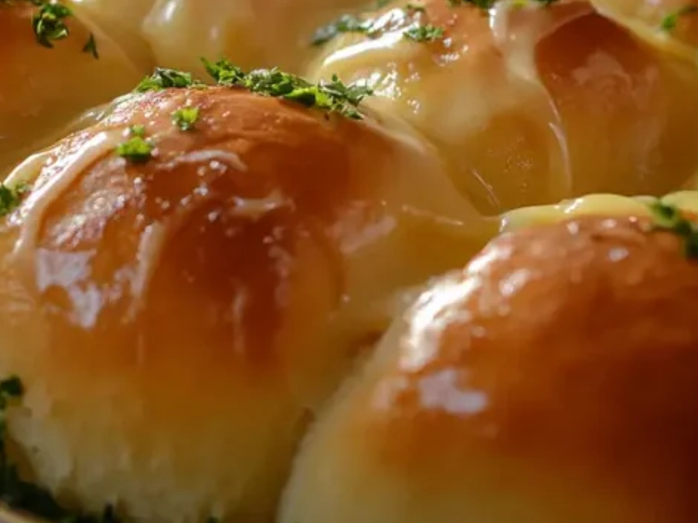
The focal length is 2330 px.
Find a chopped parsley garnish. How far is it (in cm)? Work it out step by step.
Location: (293, 87)
Edge pixels: (207, 70), (361, 101)
Apparent size = sqrt((361 - 207)^2 + (101 - 70)^2) = 157 px
Actual size ≈ 2.1 cm
Distance = focal length * actual size / apparent size = 2330 * 2.1 / 157 = 31.2 cm
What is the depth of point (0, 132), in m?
0.31
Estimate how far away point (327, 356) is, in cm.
27.7
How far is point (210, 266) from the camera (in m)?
0.28
